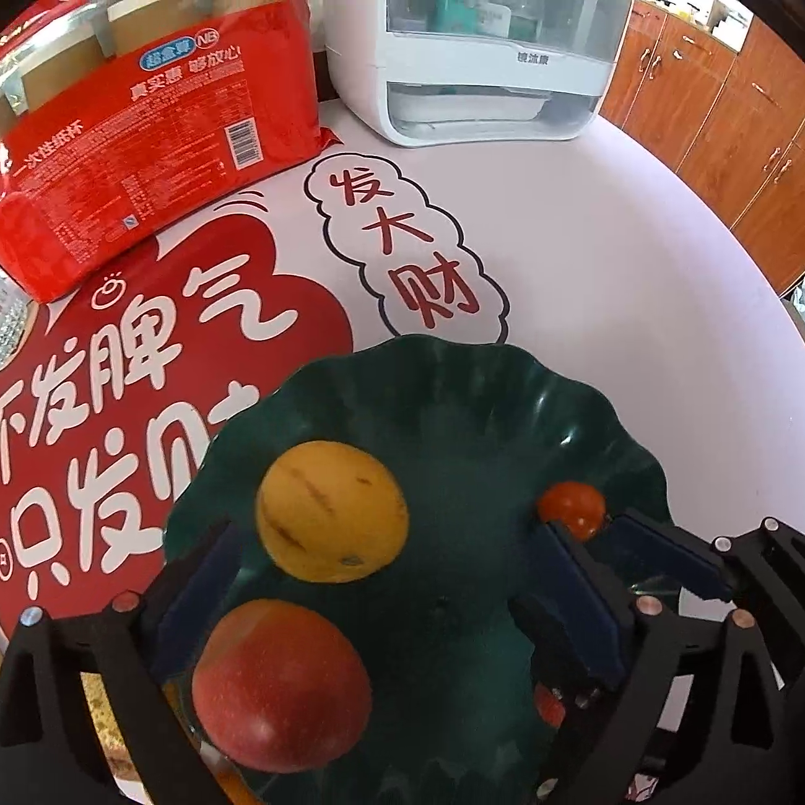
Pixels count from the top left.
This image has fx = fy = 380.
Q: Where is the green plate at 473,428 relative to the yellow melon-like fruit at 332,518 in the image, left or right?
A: right
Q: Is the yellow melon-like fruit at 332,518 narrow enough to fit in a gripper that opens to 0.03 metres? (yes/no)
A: No
